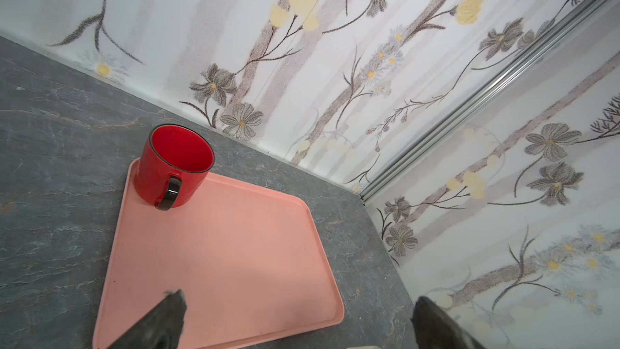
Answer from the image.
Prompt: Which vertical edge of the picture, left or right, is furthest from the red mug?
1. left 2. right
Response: 2

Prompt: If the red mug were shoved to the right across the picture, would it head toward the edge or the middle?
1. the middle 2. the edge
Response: 1

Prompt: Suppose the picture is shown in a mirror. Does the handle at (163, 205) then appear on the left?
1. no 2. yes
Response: 1

